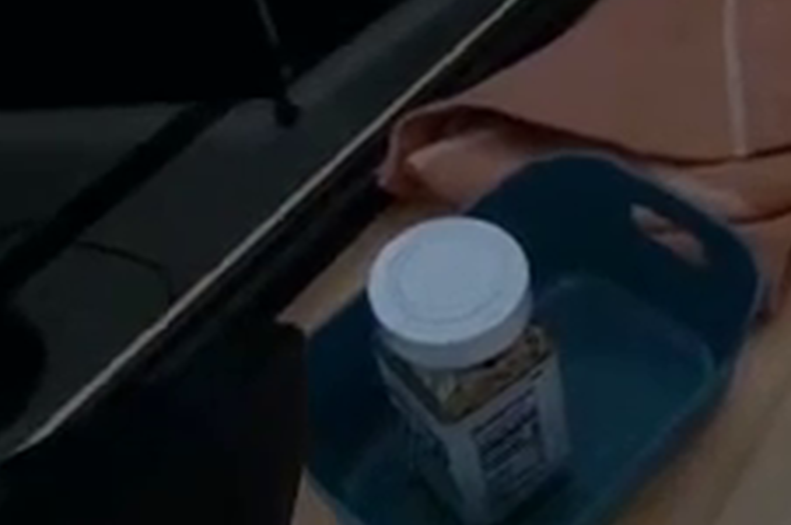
Moving the blue tray at pixel <642, 309> horizontally to reach the lid: right or left?
(a) left
(b) right
a
Is the lid too big across to fit between gripper fingers set to 3 in?
(a) No
(b) Yes
a
